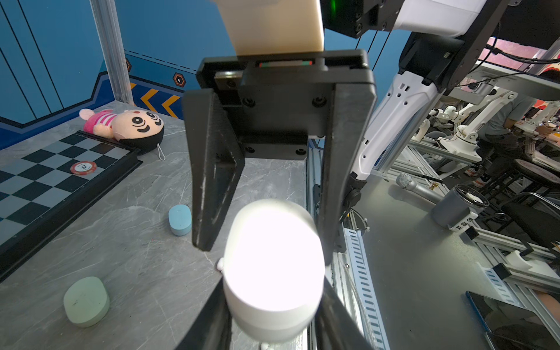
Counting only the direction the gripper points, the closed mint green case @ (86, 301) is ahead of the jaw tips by 103 millimetres.
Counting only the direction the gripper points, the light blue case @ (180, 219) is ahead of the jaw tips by 245 millimetres.
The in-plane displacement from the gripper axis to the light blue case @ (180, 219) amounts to 178 millimetres to the left and 163 millimetres down.
